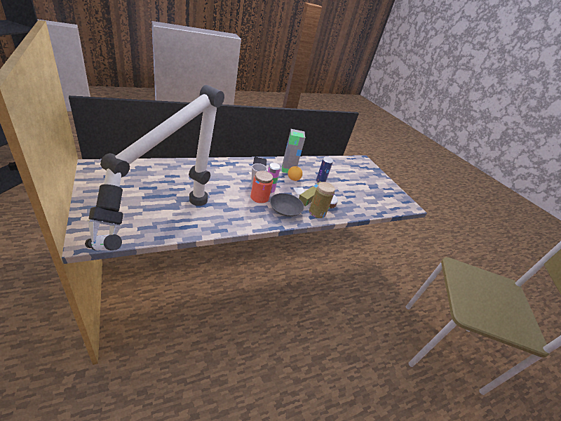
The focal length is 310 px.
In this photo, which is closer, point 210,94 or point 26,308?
point 210,94

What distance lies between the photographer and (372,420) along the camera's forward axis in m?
1.393

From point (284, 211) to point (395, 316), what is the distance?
108.6 cm

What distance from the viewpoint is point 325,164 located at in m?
1.487

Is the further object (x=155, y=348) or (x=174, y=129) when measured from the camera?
(x=155, y=348)

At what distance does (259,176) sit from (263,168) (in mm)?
156

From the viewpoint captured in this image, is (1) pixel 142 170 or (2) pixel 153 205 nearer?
(2) pixel 153 205

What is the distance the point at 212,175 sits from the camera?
1.421 m

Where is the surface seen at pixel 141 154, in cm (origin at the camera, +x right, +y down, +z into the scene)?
(-44.0, -17.6, 96.7)

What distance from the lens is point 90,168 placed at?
1.282 meters

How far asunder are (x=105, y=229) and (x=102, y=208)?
188 millimetres

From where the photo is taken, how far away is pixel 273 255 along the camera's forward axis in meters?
2.053

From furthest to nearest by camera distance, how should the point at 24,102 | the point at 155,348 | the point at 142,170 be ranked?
the point at 155,348
the point at 142,170
the point at 24,102

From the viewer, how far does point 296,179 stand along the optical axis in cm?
150.8

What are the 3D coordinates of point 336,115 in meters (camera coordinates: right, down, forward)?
(0.351, -0.599, 1.929)

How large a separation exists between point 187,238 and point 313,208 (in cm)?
53.5

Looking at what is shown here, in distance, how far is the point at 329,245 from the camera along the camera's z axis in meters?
2.241

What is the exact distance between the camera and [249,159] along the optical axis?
1602mm

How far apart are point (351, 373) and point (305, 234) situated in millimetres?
991

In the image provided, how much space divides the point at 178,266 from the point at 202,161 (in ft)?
3.012

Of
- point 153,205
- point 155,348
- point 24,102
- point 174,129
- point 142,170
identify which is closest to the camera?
point 24,102

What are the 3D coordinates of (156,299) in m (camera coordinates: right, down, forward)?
(-0.664, 0.473, 1.632)

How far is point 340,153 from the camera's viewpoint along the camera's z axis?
2154mm
